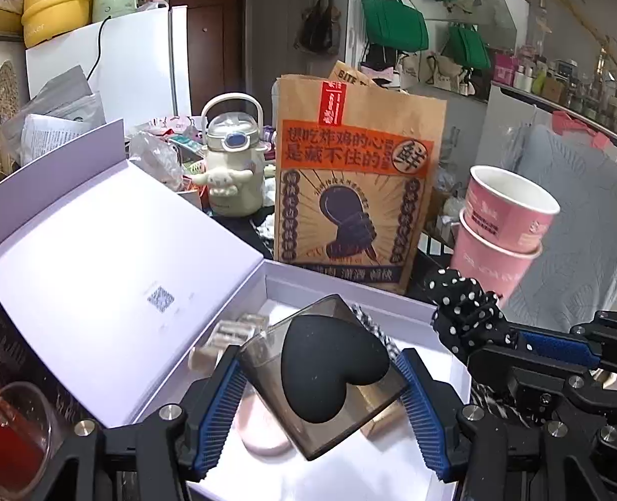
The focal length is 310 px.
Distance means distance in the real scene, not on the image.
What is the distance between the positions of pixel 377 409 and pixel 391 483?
0.562 feet

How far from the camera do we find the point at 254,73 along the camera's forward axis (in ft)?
10.303

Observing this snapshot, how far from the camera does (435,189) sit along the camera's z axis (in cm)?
175.7

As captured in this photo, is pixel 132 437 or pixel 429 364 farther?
pixel 429 364

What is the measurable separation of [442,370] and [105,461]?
293mm

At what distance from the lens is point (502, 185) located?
25.5 centimetres

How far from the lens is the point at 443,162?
2.025 metres

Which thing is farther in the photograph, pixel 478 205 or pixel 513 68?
pixel 513 68

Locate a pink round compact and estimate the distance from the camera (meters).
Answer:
[260,434], 0.200 meters

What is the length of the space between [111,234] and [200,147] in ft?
1.558

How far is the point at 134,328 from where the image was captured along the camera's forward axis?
21.1 centimetres

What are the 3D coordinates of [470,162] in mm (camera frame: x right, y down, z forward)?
(1102, -625, 1842)

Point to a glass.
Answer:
(14, 439)

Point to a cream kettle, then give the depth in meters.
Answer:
(232, 159), 0.424 meters

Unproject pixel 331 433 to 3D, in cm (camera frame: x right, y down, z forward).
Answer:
(0.6, 5.3, 7.8)

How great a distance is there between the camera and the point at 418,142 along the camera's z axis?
24.9 centimetres

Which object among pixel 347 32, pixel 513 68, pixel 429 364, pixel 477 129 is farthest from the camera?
pixel 477 129

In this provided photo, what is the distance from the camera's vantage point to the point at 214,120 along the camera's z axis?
42.8 cm

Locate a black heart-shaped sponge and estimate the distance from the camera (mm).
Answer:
(333,377), 83 mm

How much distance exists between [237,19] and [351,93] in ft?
12.664

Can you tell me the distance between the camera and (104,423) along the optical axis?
6.13 inches

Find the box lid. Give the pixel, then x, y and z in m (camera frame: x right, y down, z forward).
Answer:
[94, 274], at (-0.187, 0.017, 0.222)

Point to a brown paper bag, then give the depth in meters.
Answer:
[360,194], 0.284 meters
